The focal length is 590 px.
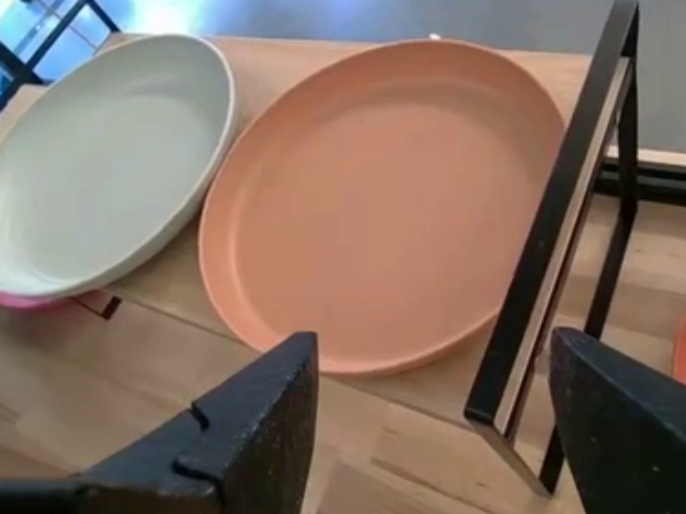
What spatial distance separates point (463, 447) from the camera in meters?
0.37

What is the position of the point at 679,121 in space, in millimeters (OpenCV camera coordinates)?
(812, -326, 1376)

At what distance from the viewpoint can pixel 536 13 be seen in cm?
174.1

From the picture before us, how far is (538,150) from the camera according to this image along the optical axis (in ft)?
0.90

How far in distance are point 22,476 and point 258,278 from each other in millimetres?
360

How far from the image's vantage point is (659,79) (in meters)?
1.45

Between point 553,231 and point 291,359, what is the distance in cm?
16.0

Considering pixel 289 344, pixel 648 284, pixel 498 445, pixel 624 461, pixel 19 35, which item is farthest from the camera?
pixel 19 35

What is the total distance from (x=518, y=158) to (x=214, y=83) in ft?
0.64

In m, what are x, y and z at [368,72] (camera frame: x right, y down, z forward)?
(0.015, -0.103, 0.330)

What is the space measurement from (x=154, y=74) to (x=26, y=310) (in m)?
0.32

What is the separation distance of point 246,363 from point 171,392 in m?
0.07

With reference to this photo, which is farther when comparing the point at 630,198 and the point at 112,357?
the point at 112,357

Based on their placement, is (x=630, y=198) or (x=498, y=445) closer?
(x=498, y=445)

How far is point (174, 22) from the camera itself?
8.385ft

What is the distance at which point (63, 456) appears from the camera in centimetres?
49.6

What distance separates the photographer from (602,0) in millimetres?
1661

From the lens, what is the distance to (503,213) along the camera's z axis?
0.27 meters

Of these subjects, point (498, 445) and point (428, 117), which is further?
point (428, 117)

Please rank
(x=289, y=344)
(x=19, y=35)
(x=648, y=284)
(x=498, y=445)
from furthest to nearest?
(x=19, y=35)
(x=648, y=284)
(x=498, y=445)
(x=289, y=344)

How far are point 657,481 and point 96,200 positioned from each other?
1.269 ft

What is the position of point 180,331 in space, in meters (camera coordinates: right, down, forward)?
(-0.137, 0.063, 0.512)

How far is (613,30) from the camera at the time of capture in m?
0.26
